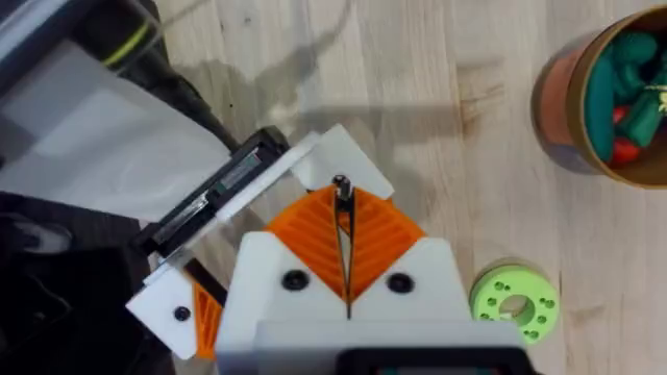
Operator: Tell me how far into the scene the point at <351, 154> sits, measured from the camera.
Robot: ~8.7 inches
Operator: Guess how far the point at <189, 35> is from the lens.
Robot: ~15.3 inches
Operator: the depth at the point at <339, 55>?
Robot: ~15.2 inches
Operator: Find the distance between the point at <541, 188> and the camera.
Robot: ~15.9 inches
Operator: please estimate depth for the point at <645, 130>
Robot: ~11.7 inches
